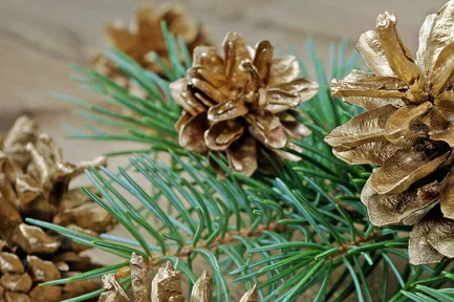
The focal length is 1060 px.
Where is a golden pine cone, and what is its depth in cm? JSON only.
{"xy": [241, 102], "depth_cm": 36.1}
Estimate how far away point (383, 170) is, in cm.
30.6
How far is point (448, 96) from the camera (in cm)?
30.1
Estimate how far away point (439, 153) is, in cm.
30.7
